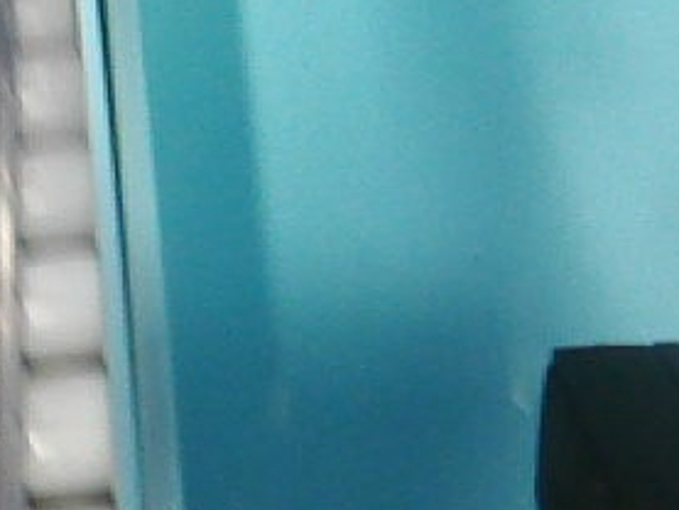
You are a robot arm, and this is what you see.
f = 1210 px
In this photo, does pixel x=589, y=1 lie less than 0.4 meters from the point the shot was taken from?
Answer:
yes
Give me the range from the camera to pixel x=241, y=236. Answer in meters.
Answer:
approximately 0.28 meters
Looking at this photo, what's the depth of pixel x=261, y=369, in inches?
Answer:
approximately 11 inches
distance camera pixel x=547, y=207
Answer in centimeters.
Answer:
approximately 28 centimeters
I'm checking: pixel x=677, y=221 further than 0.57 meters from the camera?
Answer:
no
